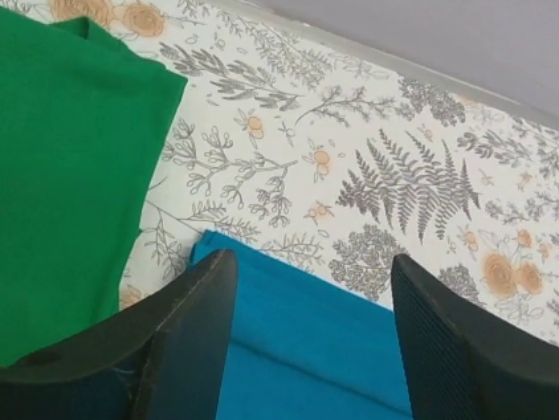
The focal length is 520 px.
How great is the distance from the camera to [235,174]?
1.170 ft

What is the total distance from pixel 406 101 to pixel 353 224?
14.4cm

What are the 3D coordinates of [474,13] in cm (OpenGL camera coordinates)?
(17.3, 17.4, -44.5)

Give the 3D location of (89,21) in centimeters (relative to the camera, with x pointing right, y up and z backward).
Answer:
(-11.7, 11.6, -32.5)

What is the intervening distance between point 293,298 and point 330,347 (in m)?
0.041

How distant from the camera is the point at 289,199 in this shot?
37.0cm

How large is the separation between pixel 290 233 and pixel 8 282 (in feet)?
0.571

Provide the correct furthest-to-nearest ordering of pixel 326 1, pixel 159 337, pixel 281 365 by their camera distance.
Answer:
pixel 326 1, pixel 281 365, pixel 159 337

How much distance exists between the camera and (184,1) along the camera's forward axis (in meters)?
0.385

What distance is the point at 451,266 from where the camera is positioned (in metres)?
0.420

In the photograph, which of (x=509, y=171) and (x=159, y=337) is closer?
(x=159, y=337)

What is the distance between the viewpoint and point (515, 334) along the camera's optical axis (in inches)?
3.33

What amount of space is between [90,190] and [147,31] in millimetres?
135

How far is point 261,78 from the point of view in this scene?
0.395 m

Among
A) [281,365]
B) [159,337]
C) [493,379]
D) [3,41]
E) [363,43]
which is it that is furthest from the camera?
[363,43]

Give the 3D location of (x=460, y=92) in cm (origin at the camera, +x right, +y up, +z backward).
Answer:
(18.1, 11.8, -50.7)

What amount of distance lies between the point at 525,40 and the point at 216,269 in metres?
0.465

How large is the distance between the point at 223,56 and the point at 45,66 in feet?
0.429

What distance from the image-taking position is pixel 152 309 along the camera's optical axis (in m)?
0.099

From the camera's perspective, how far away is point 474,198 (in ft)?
1.512

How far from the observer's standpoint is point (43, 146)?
0.285 m

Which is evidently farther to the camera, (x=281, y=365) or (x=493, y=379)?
(x=281, y=365)

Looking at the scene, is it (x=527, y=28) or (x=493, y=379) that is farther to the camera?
(x=527, y=28)
